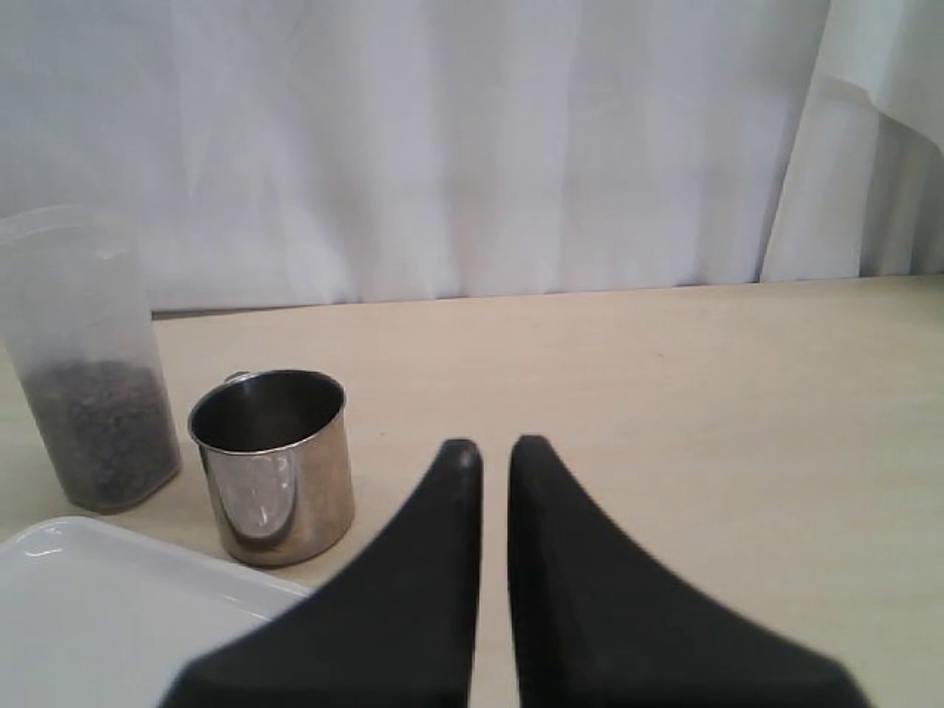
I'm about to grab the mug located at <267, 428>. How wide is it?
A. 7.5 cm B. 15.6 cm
A
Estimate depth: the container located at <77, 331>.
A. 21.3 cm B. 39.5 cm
B
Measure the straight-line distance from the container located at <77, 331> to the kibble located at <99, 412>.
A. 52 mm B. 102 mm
A
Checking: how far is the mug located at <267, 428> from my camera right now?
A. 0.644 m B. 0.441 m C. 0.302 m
B
